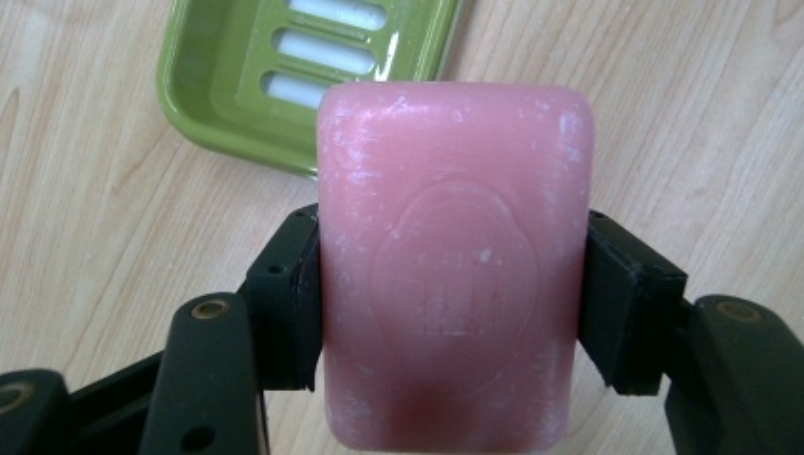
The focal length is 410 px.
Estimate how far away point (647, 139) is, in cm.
16.4
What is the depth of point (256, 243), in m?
0.180
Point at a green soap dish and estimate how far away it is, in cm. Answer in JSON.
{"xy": [255, 55], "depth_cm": 16.3}
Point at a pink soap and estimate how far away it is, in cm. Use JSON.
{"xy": [456, 160], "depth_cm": 6.6}
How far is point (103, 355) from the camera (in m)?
0.190
